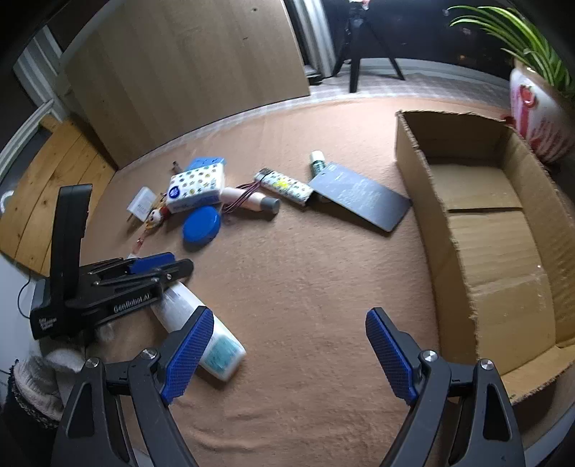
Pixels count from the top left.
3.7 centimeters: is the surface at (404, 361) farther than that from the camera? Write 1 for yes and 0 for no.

1

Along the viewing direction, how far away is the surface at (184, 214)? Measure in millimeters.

281 millimeters

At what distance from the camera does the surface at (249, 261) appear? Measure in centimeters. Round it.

22 centimeters

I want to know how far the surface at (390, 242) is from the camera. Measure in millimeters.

187 millimeters

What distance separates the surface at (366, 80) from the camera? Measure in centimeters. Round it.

34 centimeters

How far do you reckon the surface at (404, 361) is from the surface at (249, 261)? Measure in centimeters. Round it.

17 centimeters

